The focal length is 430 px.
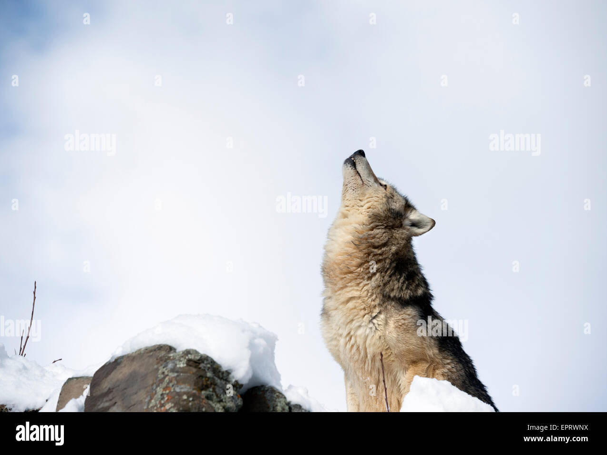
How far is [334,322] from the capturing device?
6.57 metres

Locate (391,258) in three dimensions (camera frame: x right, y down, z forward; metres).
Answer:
(1.38, 0.50, 6.78)

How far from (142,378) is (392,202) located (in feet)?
16.2

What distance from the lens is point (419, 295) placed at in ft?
22.0

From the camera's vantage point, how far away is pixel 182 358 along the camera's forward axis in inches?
150

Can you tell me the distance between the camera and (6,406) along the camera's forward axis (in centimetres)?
541

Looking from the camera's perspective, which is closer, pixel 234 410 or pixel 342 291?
pixel 234 410

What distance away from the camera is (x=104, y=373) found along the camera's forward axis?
4.21 metres

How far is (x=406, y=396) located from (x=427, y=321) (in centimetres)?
210

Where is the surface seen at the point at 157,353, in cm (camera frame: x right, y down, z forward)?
(-134, 116, 397)

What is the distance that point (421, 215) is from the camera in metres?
7.32

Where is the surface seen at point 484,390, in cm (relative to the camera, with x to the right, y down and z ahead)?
(276, 250, 659)

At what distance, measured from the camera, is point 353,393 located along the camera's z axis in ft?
21.6

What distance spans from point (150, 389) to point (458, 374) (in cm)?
435

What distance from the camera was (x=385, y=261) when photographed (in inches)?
264

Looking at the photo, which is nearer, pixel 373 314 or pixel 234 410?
pixel 234 410

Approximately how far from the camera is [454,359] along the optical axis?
6.21m

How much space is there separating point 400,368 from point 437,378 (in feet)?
1.69

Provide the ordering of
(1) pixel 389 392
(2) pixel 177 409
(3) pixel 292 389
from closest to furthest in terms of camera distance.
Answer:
(2) pixel 177 409
(3) pixel 292 389
(1) pixel 389 392

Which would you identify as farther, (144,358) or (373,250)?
(373,250)

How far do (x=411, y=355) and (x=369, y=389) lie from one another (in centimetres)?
83

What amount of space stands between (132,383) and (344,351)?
3.35 metres

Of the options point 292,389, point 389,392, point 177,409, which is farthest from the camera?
point 389,392
